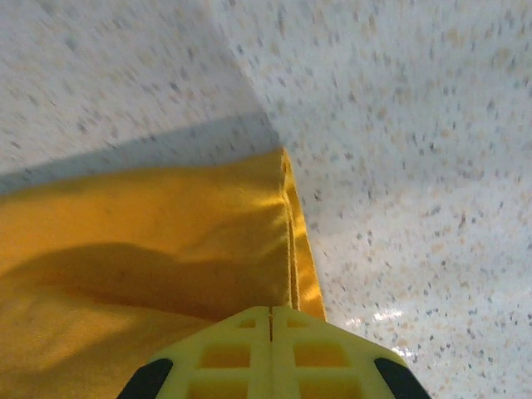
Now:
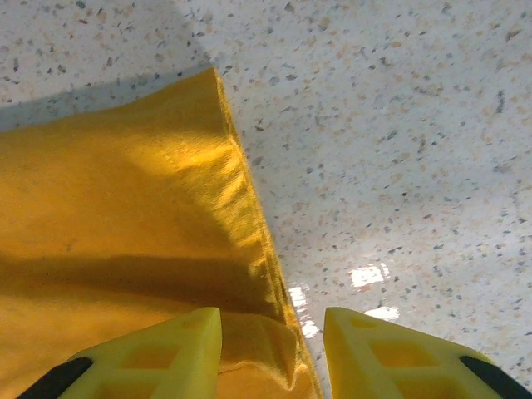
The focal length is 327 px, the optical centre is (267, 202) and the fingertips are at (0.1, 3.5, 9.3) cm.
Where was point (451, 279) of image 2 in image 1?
[483, 342]
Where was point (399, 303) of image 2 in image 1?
[433, 360]
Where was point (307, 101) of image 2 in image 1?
[362, 177]
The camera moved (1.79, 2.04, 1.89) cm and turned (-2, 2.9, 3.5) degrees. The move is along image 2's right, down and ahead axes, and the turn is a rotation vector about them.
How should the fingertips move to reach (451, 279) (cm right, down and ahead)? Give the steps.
Same point in image 1: (483, 342)
Lens distortion: small
Without the rotation = (483, 342) rotated by (2, -2.9, -3.5) degrees = (465, 312)
Shift in y = 312 - 279 = 33 px
Pixels from centre = 312 - 202 = 110 px
Depth = (focal length · move down - pixels from centre · move ahead) / shift = (327 · 2.04 - 110 · 1.89) / 33 = (667.08 - 207.9) / 33 = 459.18 / 33 = 13.9 cm
Right of the camera = (x - centre x) · depth / focal length = (451 - 267) · 13.9 / 327 = 7.8 cm
Down from the camera = (y - centre y) · depth / focal length = (279 - 202) · 13.9 / 327 = 3.3 cm
Offset = (right, down, depth) - fingertips = (7.8, 3.3, 13.9) - (0.1, 3.5, 9.3) = (7.7, -0.2, 4.6) cm
Would the fingertips close on that exact spot? no
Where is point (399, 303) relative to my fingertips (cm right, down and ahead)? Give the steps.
Same point in image 1: (433, 360)
Lens distortion: small
Without the rotation = (433, 360) rotated by (2, -2.9, -3.5) degrees = (419, 333)
Shift in y = 333 - 303 = 30 px
Pixels from centre = 333 - 202 = 131 px
Depth = (focal length · move down - pixels from centre · move ahead) / shift = (327 · 2.04 - 131 · 1.89) / 30 = (667.08 - 247.59) / 30 = 419.49 / 30 = 14.0 cm
Right of the camera = (x - centre x) · depth / focal length = (399 - 267) · 14.0 / 327 = 5.7 cm
Down from the camera = (y - centre y) · depth / focal length = (303 - 202) · 14.0 / 327 = 4.3 cm
Offset = (right, down, depth) - fingertips = (5.7, 4.3, 14.0) - (0.1, 3.5, 9.3) = (5.6, 0.8, 4.7) cm
Would the fingertips close on that exact spot? no
